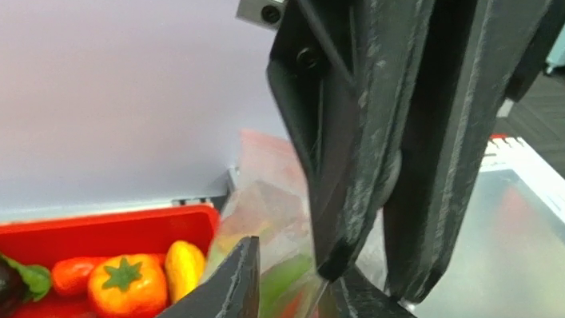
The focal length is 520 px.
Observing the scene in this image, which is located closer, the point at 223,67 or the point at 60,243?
the point at 60,243

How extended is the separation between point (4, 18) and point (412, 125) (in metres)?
0.578

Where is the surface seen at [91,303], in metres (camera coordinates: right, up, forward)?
(-0.194, -0.146, 0.521)

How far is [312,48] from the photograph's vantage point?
0.147 meters

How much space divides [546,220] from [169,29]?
0.643m

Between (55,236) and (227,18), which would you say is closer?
(55,236)

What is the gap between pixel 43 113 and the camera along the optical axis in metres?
0.646

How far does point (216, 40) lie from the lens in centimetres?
65.9

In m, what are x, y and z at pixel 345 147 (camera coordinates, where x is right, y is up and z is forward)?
(0.012, 0.002, 0.101)

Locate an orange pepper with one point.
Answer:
(126, 288)

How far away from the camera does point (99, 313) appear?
0.517 metres

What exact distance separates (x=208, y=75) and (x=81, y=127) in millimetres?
177

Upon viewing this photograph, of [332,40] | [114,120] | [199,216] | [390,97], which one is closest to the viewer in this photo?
[390,97]

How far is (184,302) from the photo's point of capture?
9.7 cm

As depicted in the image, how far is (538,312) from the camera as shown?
0.661 meters

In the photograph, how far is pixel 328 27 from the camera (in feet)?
0.427

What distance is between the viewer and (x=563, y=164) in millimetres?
2528

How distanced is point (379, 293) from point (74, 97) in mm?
619
